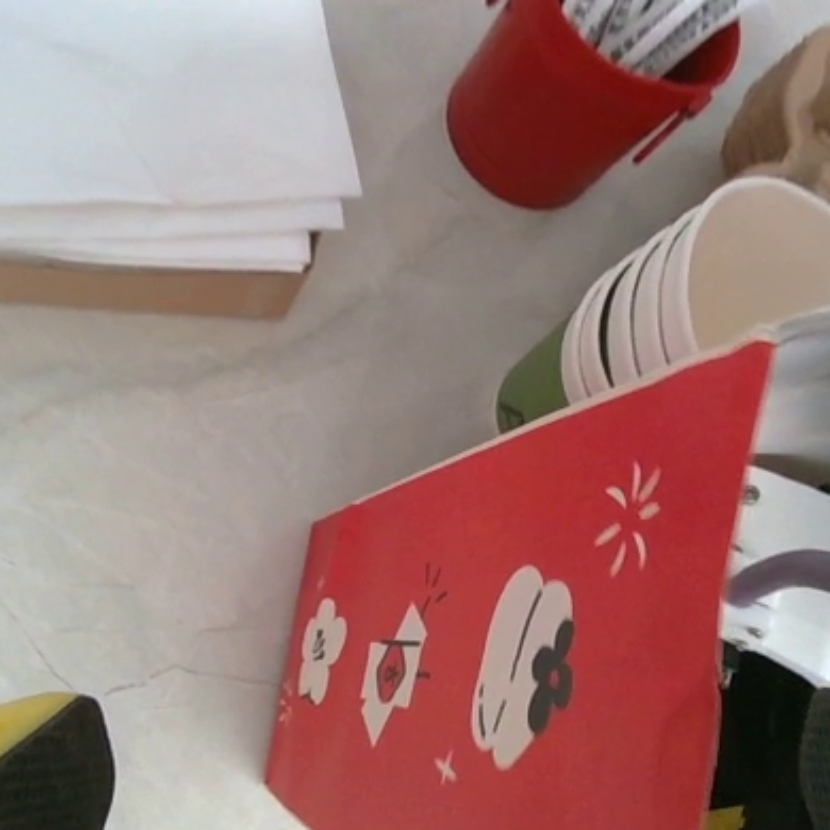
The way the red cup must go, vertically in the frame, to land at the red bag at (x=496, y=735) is down.
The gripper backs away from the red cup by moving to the left.
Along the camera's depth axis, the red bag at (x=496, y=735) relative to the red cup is closer.
